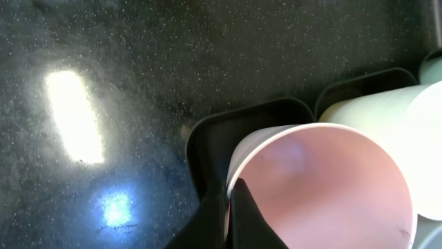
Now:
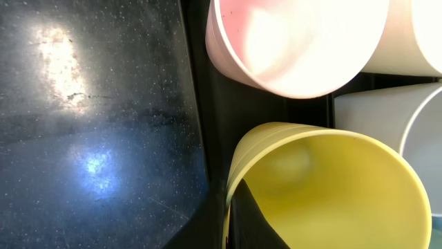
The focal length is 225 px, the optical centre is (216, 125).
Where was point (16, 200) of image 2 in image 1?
out of view
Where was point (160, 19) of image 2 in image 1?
[169, 153]
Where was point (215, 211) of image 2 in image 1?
on the gripper
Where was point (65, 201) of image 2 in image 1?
out of view
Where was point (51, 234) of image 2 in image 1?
out of view
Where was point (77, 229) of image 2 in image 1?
out of view
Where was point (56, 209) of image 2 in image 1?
out of view
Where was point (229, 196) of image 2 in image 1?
on the gripper
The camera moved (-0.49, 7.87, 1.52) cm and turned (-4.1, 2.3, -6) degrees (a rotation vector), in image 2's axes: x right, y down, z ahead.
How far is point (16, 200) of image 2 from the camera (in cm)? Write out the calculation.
In image 1: out of view, so can't triangulate
Depth ≈ 14.7 cm
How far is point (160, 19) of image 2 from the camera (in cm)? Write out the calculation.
In image 1: (169, 153)
Lens distortion: small
Without the rotation = (169, 153) rotated by (4.1, -2.3, 6) degrees = (158, 131)
Parallax in y = 131 − 19 = 112 px
Pixels from centre = 131 − 125 = 6 px
Depth = (focal length × move down − pixels from centre × move ahead) ÷ parallax = (225 × 7.87 − 6 × 1.52) ÷ 112 = (1770.75 − 9.12) ÷ 112 = 1761.63 ÷ 112 = 15.7 cm
